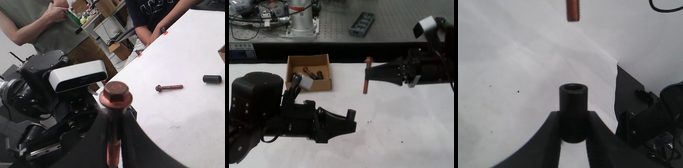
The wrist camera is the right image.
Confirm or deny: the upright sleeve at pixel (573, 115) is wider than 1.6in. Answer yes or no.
No.
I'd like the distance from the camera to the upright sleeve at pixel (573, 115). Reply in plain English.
The scene depth at the upright sleeve at pixel (573, 115) is 4.1in.
